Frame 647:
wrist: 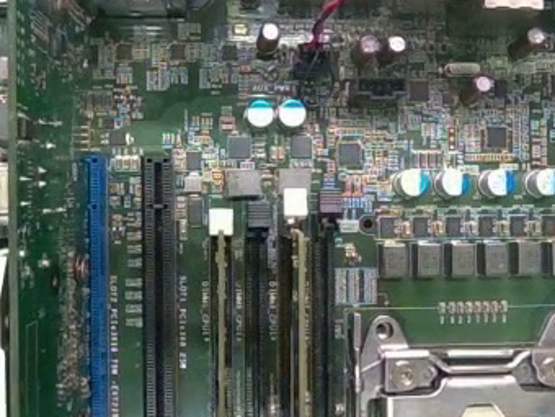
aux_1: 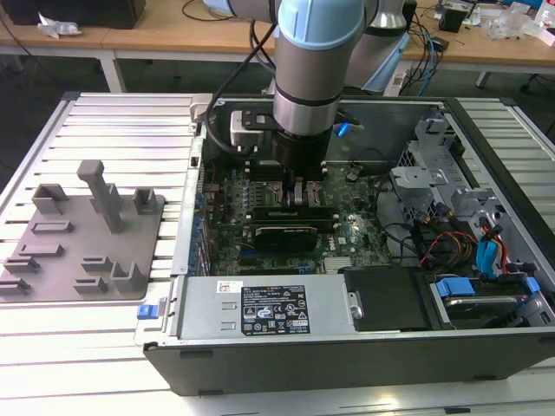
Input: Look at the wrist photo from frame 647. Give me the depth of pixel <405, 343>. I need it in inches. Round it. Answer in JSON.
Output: {"result_in": 8}
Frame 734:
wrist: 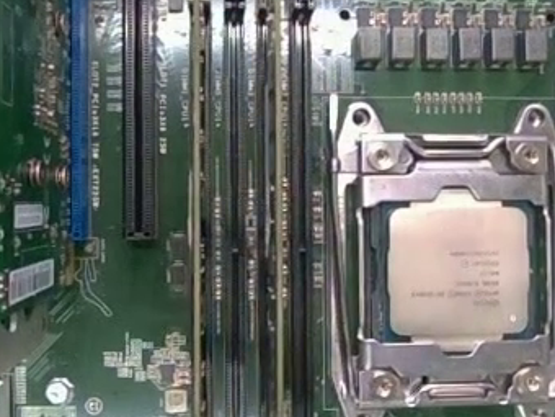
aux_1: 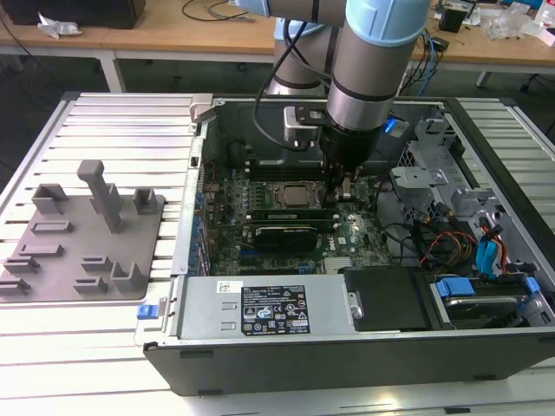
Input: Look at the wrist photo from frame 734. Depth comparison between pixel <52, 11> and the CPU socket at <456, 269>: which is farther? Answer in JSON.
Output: {"result": "CPU socket at <456, 269>"}
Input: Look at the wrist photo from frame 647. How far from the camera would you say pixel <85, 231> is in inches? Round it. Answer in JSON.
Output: {"result_in": 7}
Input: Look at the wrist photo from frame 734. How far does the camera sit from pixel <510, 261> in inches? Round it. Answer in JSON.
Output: {"result_in": 8}
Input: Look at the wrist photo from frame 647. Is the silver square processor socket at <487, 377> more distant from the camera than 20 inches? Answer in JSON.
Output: {"result": false}
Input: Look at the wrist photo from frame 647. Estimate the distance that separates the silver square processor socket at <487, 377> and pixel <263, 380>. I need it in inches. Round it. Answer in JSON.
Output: {"result_in": 3}
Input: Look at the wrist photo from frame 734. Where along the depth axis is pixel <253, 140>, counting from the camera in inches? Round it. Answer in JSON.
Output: {"result_in": 8}
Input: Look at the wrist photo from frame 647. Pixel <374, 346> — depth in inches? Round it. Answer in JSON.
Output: {"result_in": 8}
